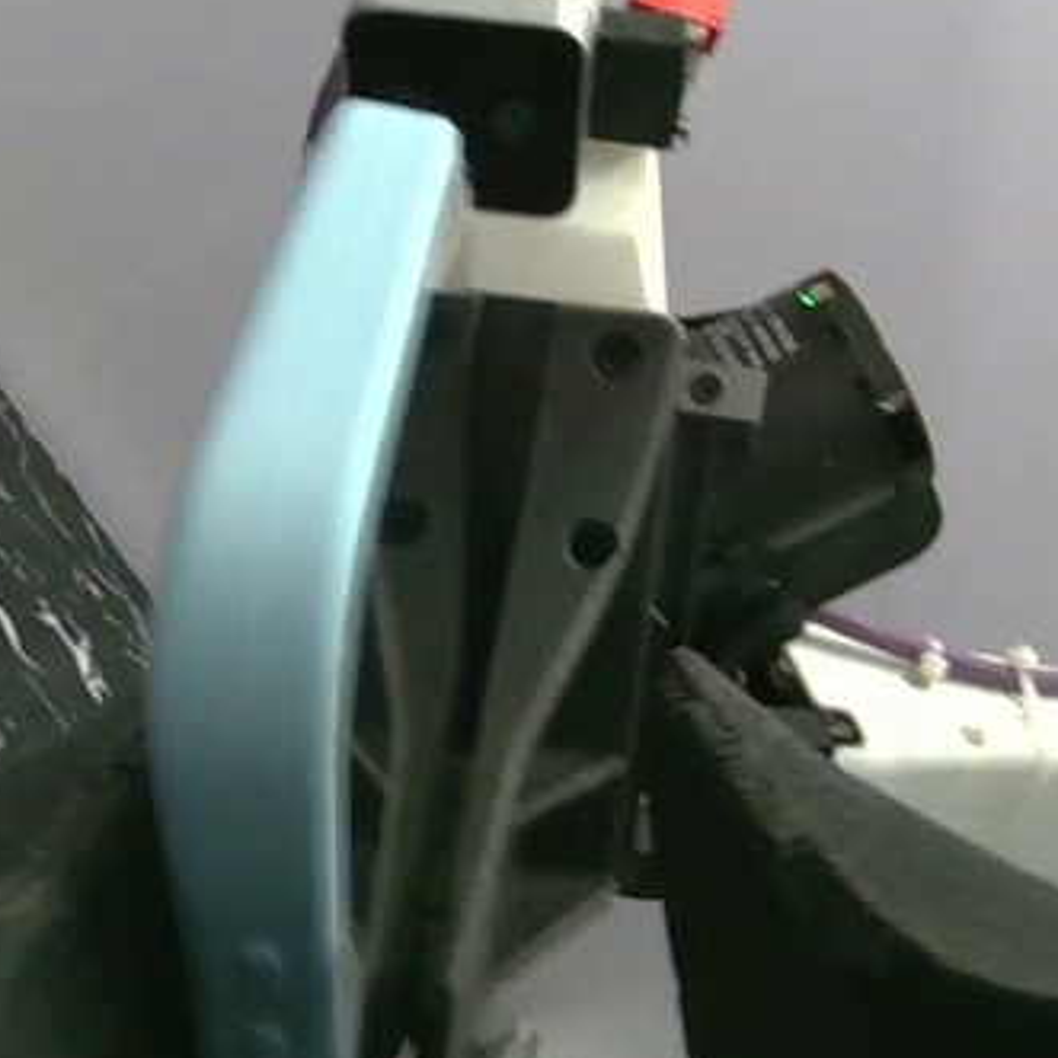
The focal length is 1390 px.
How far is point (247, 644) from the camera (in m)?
0.090
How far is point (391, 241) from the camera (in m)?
0.103
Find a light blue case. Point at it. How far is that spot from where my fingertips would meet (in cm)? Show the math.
Where the fingertips would meet: at (438, 670), depth: about 14.9 cm
Light blue case: at (263, 580), depth: about 8.9 cm
Ahead = object depth - fingertip depth = 8.9 - 14.9 = -6.0 cm
Right of the fingertips: about -1.0 cm
Down from the fingertips: about -1.3 cm
Total distance = sqrt(ahead^2 + right^2 + down^2) = sqrt((-6.0)^2 + (-1.0)^2 + (-1.3)^2) = 6.2 cm
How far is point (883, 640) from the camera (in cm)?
38.9
